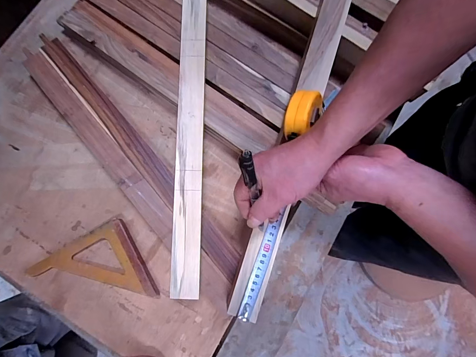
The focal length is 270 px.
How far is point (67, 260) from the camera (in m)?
0.439
